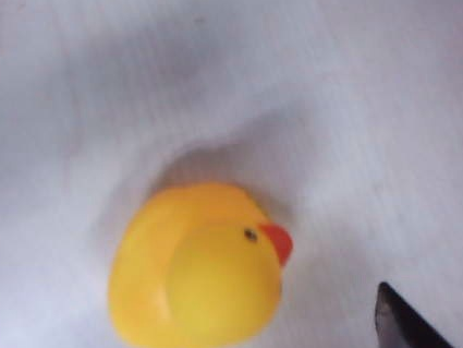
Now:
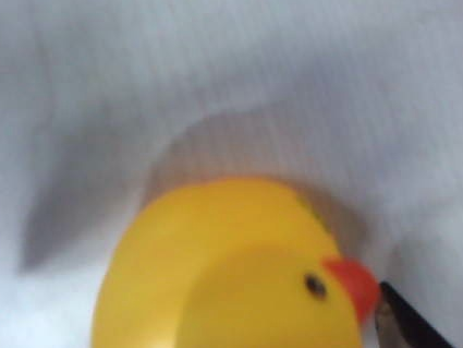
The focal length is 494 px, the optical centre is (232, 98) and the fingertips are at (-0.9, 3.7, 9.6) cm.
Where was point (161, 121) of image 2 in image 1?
[155, 149]
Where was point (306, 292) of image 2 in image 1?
[245, 238]
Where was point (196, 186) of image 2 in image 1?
[179, 188]
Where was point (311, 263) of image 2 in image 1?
[249, 224]
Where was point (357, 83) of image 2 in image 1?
[285, 120]
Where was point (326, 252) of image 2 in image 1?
[260, 221]
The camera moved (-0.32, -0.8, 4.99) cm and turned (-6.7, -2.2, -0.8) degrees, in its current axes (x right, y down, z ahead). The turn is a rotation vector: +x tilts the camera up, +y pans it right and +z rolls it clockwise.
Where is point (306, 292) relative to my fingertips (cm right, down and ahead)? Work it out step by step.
Same point in image 1: (245, 238)
Lens distortion: small
With the camera's turn undone = (245, 238) rotated by (6.7, 2.2, 0.8) degrees = (262, 178)
Disparity in y = 178 - 292 = -114 px
Pixels from centre = 178 - 98 = 80 px
Depth = (focal length * move down - pixels from centre * move ahead) / disparity = (494 * (-0.8) - 80 * 4.99) / (-114) = (-395.2 - 399.2) / (-114) = -794.4 / (-114) = 7.0 cm
Right of the camera = (x - centre x) * depth / focal length = (306 - 232) * 7.0 / 494 = 1.0 cm
Down from the camera = (y - centre y) * depth / focal length = (292 - 98) * 7.0 / 494 = 2.7 cm
From the fingertips = (right, down, depth) - fingertips = (1.0, 2.7, 7.0) - (-0.9, 3.7, 9.6) = (1.9, -1.0, -2.6) cm
Between the fingers? no
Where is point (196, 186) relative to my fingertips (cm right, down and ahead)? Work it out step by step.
Same point in image 1: (179, 188)
Lens distortion: small
With the camera's turn undone = (179, 188) rotated by (6.7, 2.2, 0.8) degrees = (198, 128)
Disparity in y = 128 - 186 = -58 px
Pixels from centre = 128 - 98 = 30 px
Depth = (focal length * move down - pixels from centre * move ahead) / disparity = (494 * (-0.8) - 30 * 4.99) / (-58) = (-395.2 - 149.7) / (-58) = -544.9 / (-58) = 9.4 cm
Right of the camera = (x - centre x) * depth / focal length = (196 - 232) * 9.4 / 494 = -0.7 cm
Down from the camera = (y - centre y) * depth / focal length = (186 - 98) * 9.4 / 494 = 1.7 cm
From the fingertips = (right, down, depth) - fingertips = (-0.7, 1.7, 9.4) - (-0.9, 3.7, 9.6) = (0.2, -2.0, -0.2) cm
Between the fingers? no
